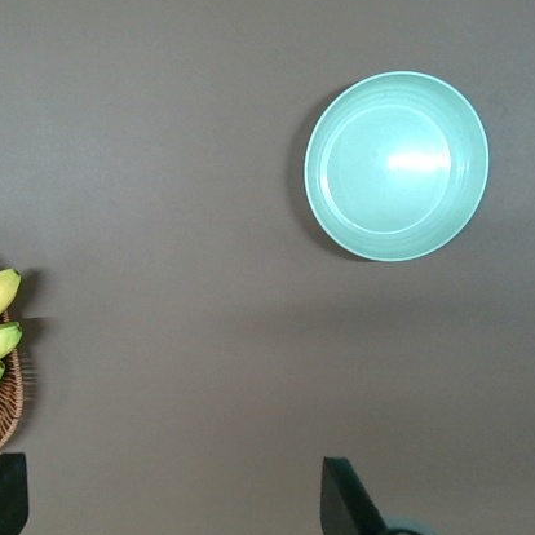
Does the width of the plate seen at 397,164 exceed 26 cm? Format: JSON
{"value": false}
Would moving the plate seen at 397,164 left or right bring it to the horizontal centre of the image? Format: JSON
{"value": "left"}
